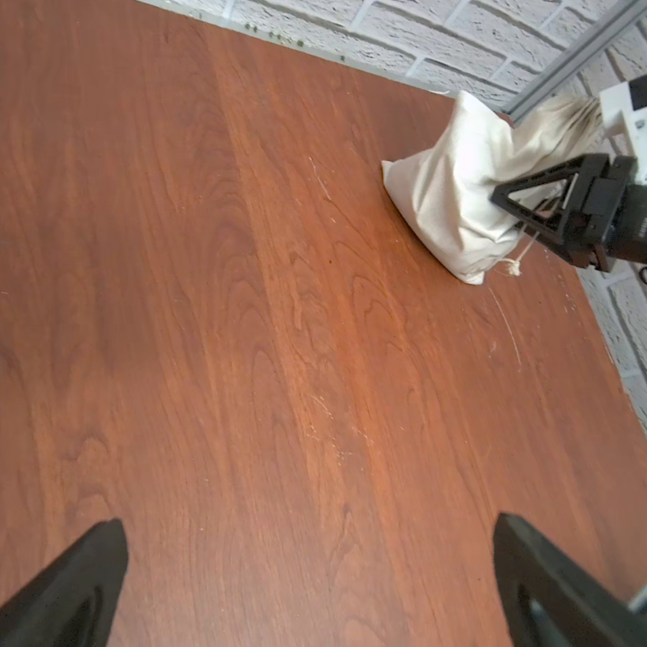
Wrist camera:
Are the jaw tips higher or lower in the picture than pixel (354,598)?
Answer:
higher
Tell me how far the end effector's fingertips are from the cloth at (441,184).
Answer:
384mm
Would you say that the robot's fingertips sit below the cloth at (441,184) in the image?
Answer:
yes
